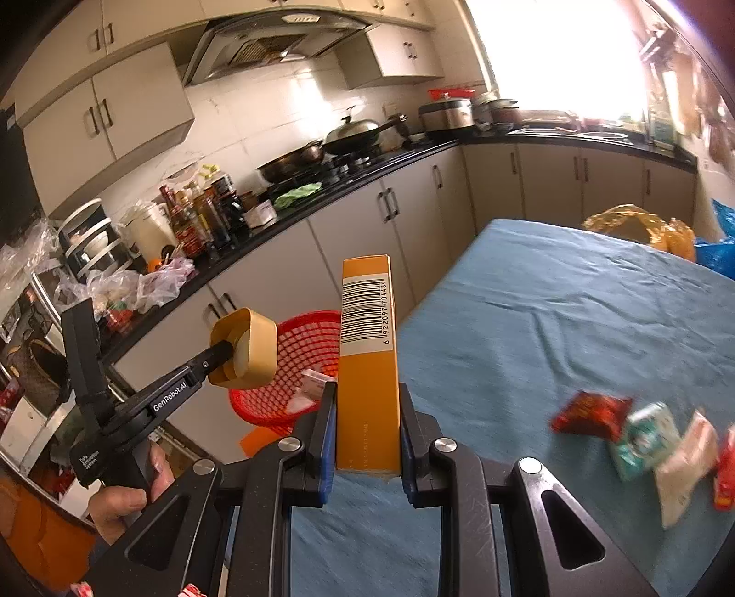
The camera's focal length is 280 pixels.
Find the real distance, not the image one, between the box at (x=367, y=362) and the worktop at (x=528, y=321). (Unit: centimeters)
I'd say 27.3 cm.
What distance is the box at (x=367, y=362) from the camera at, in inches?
Looks like 4.2 in.
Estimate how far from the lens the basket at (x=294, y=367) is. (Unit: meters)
About 0.468 m from the camera.
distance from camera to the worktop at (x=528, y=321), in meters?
The camera is 0.295 m from the worktop at (x=528, y=321).
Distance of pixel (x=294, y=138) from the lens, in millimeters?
Close to 1261 mm.
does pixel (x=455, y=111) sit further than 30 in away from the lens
yes
